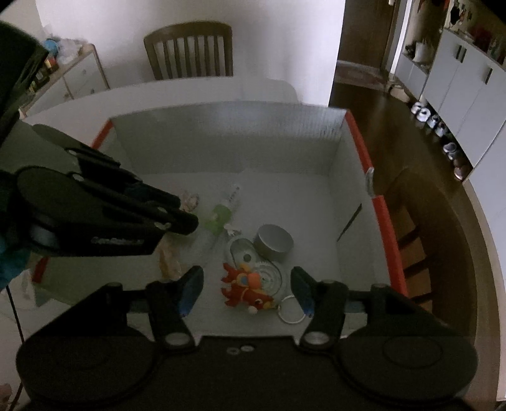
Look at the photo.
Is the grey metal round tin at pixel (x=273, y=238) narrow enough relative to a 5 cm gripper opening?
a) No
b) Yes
b) Yes

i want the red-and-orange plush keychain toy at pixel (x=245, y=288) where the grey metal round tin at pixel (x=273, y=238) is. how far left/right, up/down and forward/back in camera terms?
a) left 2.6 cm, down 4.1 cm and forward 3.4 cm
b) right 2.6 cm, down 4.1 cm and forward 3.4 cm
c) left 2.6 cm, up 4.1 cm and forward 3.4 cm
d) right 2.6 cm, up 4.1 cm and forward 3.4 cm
d) right 2.6 cm, up 4.1 cm and forward 3.4 cm

